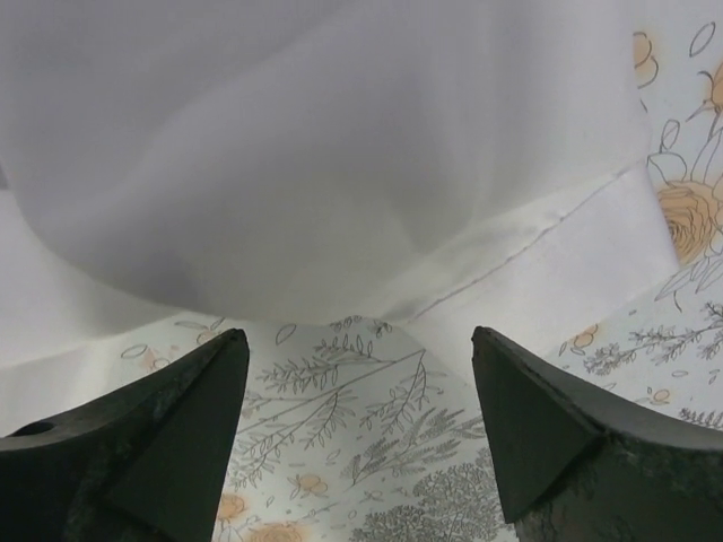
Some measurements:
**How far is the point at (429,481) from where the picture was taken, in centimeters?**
Estimated at 24.6 cm.

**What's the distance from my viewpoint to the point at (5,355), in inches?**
5.8 in or so.

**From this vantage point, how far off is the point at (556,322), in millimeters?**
199 mm, roughly.

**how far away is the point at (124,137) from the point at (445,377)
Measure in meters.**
About 0.151 m.

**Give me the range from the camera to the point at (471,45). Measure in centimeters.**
Roughly 14.1 cm.

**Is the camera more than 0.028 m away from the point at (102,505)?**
Yes.

